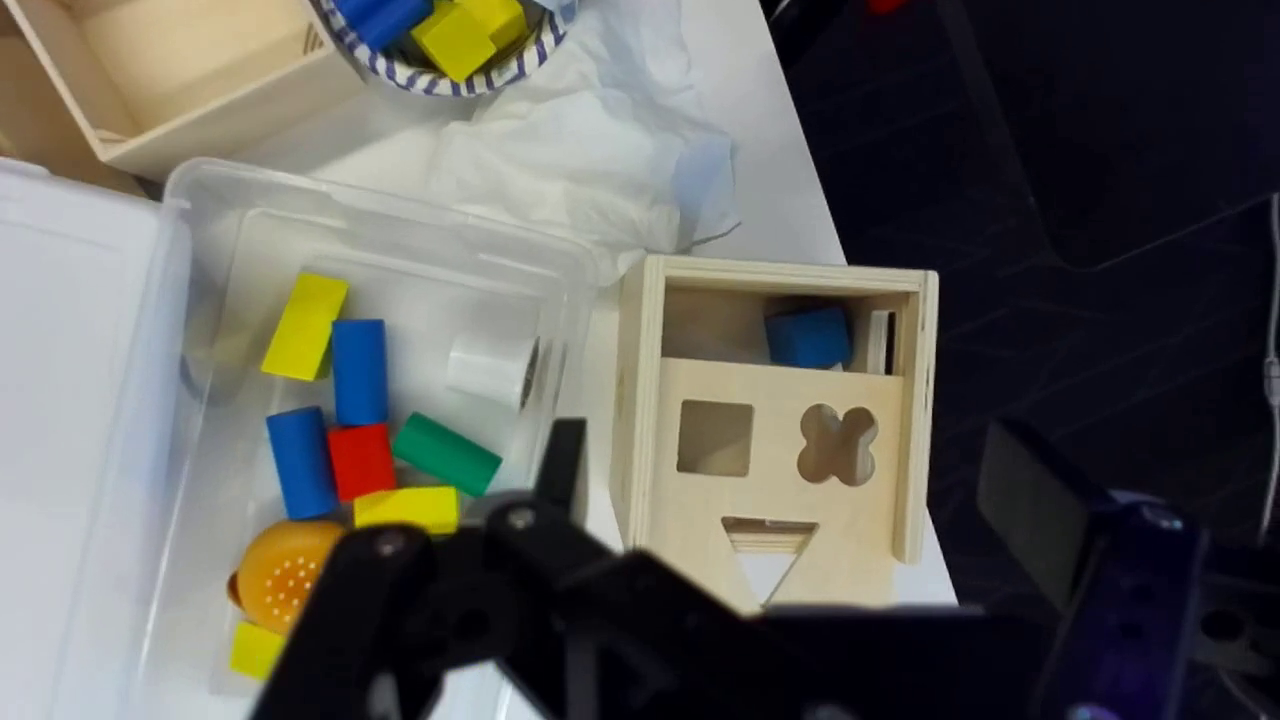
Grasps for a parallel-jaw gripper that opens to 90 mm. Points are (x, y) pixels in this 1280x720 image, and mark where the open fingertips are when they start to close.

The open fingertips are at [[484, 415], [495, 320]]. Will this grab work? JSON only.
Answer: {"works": true}

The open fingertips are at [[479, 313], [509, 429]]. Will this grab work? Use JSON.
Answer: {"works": true}

